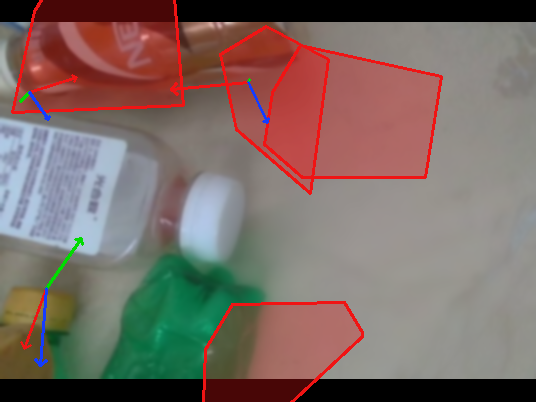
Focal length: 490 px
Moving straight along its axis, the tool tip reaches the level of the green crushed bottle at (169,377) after 68 millimetres.
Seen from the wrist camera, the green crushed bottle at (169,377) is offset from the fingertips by 49 millimetres left.
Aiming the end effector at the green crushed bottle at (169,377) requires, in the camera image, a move down.
